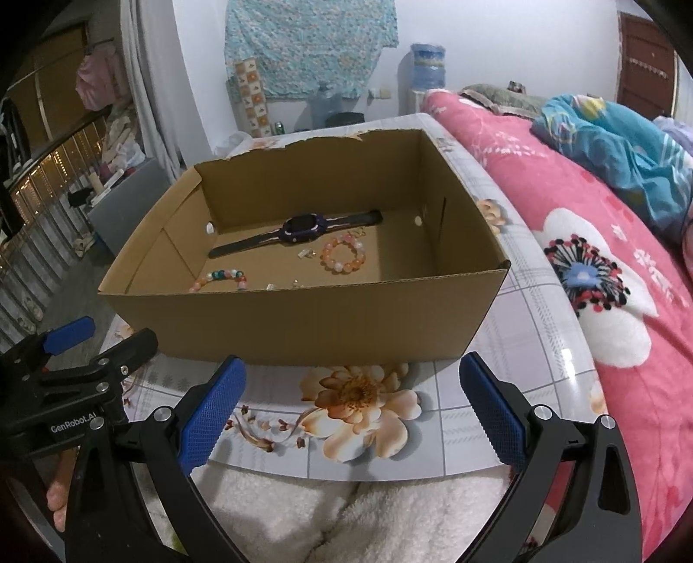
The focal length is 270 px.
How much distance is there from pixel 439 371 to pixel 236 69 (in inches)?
84.55

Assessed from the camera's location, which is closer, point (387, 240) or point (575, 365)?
point (575, 365)

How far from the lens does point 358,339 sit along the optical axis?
0.537 feet

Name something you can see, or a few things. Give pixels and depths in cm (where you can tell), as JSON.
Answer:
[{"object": "open cardboard box", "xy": [303, 329], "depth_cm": 15.4}, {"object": "floral tablecloth", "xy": [360, 399], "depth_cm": 18.8}, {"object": "dark watch", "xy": [303, 228], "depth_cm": 30.7}, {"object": "multicoloured bead bracelet", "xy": [221, 277]}, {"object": "orange-pink bead bracelet", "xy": [344, 256]}, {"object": "pink bed", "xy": [607, 269]}]

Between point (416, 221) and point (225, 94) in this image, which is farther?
point (225, 94)

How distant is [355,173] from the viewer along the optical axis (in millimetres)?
294

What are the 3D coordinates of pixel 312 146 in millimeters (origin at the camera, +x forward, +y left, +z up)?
(271, 48, 156)

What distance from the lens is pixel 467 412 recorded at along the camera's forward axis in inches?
6.58

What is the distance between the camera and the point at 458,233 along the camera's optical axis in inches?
7.26

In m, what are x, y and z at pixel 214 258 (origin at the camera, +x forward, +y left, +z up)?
(0.315, 0.185, 0.033)

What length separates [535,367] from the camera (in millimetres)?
169

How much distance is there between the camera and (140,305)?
0.138m

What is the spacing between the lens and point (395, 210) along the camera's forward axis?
33.1 cm

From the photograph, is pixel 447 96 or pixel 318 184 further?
pixel 447 96

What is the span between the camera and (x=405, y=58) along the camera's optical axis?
1408 mm

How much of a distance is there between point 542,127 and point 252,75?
1867 millimetres

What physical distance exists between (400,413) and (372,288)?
11.2 centimetres

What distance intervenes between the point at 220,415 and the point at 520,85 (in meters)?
1.352
